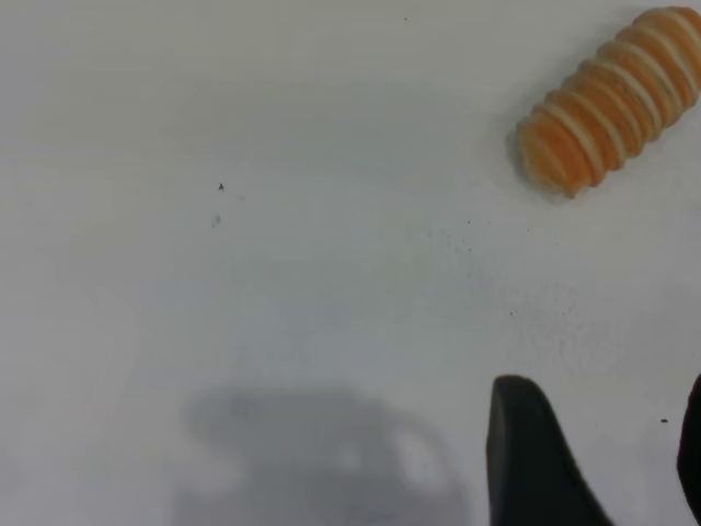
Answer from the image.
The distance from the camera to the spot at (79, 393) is 38.4 centimetres.
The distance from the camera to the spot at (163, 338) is 39.2 centimetres.
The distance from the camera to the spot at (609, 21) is 44.9 centimetres.
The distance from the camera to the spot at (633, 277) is 41.1 centimetres.
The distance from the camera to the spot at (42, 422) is 38.0 centimetres.
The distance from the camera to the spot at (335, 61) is 43.4 centimetres.
